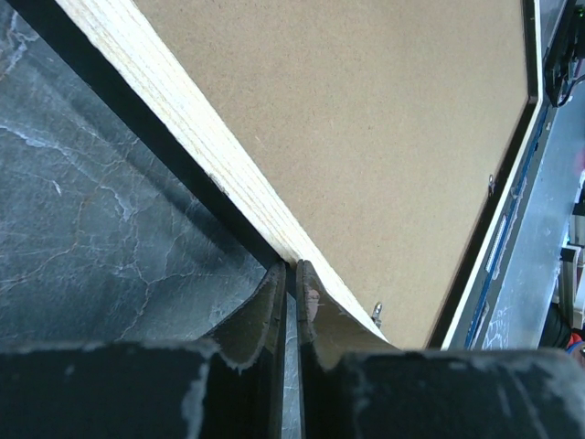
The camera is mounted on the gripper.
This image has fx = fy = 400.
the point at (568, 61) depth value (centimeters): 48.8
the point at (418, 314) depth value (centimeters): 27.1
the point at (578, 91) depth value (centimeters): 64.1
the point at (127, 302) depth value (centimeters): 12.1
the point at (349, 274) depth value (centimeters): 19.6
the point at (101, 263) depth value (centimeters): 11.3
